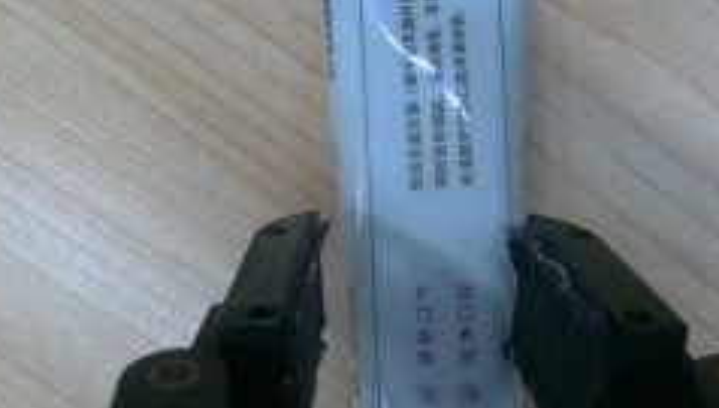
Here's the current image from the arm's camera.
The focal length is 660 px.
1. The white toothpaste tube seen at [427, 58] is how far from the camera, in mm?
114 mm
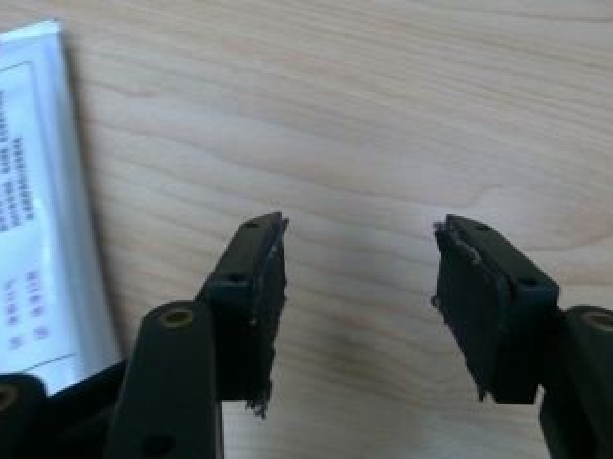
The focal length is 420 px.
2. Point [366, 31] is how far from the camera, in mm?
169 mm
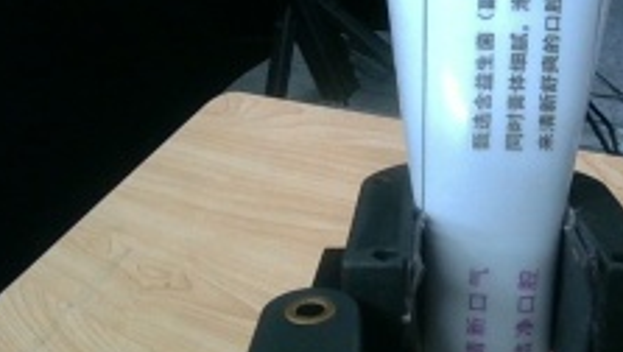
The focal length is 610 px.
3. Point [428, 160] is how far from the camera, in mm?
83 mm
